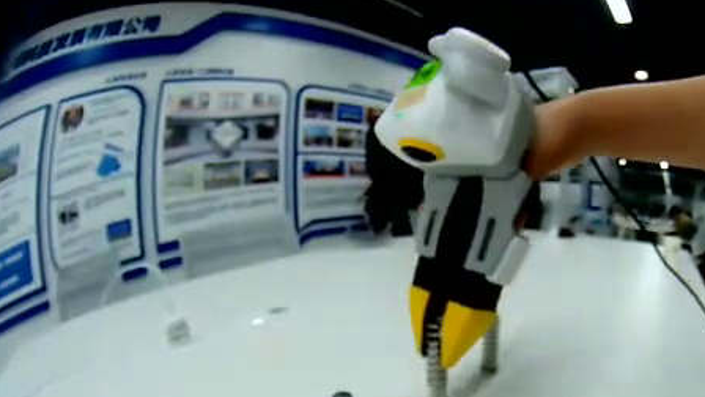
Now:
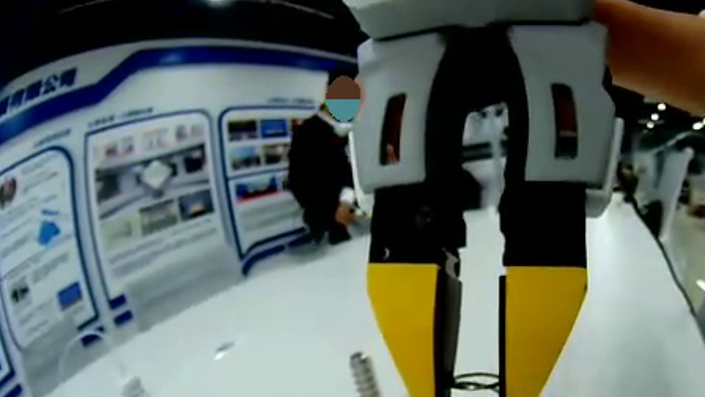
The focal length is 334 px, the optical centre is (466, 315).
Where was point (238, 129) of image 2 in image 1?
[315, 108]
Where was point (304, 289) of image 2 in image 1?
[363, 272]
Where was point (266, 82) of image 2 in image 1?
[349, 67]
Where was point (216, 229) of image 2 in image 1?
[277, 199]
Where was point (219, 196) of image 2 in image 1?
[286, 168]
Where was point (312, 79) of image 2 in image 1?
[395, 73]
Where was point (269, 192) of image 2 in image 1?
[336, 175]
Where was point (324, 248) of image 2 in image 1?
[385, 238]
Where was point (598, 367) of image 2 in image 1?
[641, 394]
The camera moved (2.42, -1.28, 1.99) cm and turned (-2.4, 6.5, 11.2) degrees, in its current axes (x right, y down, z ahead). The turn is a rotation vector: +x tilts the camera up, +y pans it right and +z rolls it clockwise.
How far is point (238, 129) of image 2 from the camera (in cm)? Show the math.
Match in image 1: (315, 108)
Lens distortion: too large to triangulate
Depth by eye ~ 163.5 cm
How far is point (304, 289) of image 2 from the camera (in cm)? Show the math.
Match in image 1: (363, 272)
Lens distortion: too large to triangulate
Depth by eye ~ 66.7 cm
